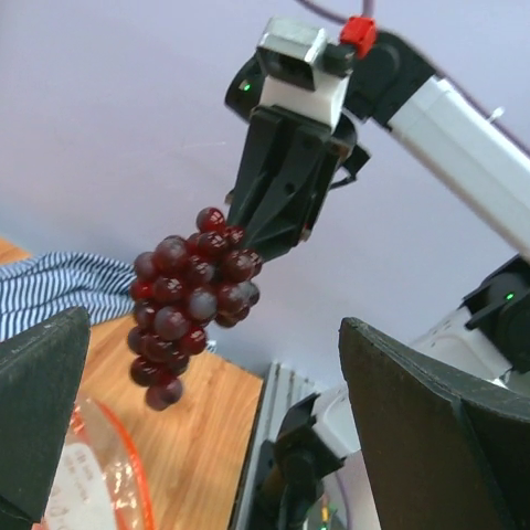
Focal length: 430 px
**Estimate the straight-line distance from the gripper tips to the white label located at (78, 502).**
28.0 cm.

